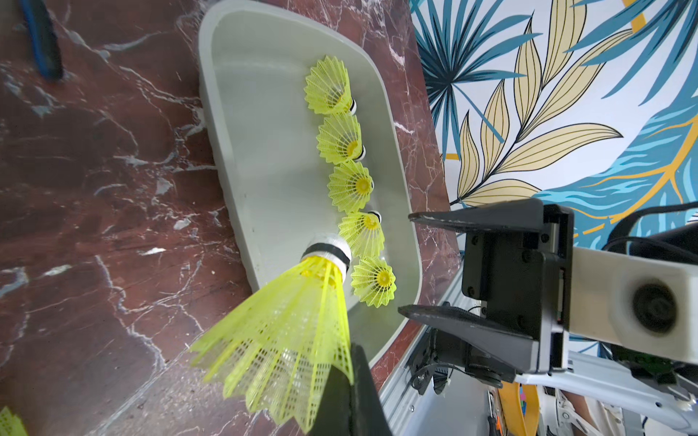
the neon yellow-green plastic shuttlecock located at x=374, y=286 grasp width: 6 centimeters
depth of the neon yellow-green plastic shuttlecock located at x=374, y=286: 36 centimeters
